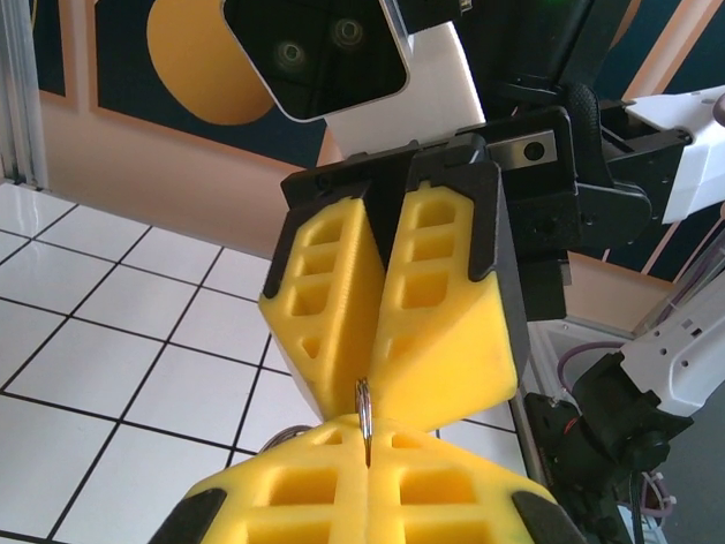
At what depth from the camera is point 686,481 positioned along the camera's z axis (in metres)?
0.546

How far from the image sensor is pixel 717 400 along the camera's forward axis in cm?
58.4

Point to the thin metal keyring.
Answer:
[364,406]

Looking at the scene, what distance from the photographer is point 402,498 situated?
70 mm

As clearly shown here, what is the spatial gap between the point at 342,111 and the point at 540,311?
0.310ft

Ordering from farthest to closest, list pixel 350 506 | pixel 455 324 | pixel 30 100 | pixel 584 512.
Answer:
pixel 30 100 > pixel 584 512 > pixel 455 324 > pixel 350 506

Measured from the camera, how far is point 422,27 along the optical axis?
0.407 ft

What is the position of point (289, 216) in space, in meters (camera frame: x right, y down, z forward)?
(-0.022, -0.017, 0.141)

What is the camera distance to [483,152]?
0.430ft

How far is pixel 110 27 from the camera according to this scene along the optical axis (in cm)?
56.3

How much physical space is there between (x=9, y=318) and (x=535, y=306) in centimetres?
49.1

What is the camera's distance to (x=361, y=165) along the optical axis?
0.148m

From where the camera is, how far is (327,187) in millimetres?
156

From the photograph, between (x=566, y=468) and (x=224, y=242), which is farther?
(x=224, y=242)

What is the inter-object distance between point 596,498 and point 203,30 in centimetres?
69.0

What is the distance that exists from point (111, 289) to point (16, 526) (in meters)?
0.255

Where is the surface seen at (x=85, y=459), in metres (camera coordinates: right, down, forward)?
(-0.220, 0.149, 0.356)

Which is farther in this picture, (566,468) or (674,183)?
(566,468)
